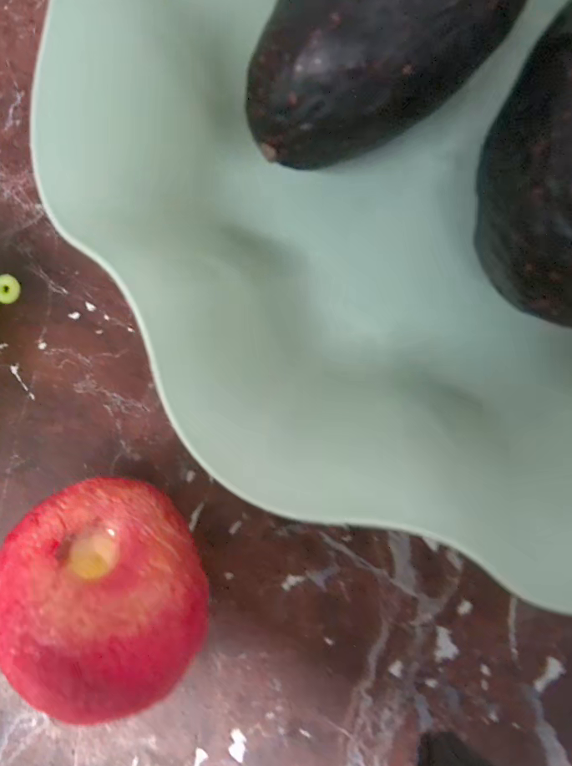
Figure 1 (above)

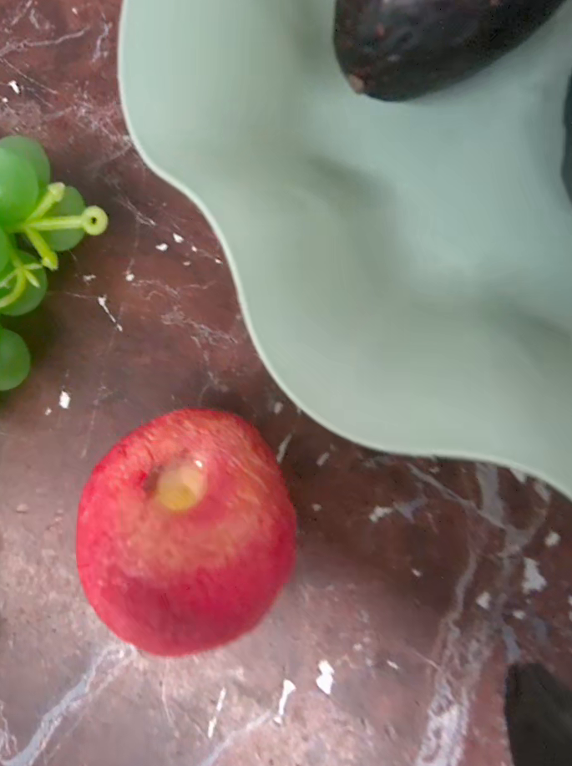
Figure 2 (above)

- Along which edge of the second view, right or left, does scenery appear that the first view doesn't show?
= left
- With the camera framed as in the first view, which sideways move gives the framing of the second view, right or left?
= left
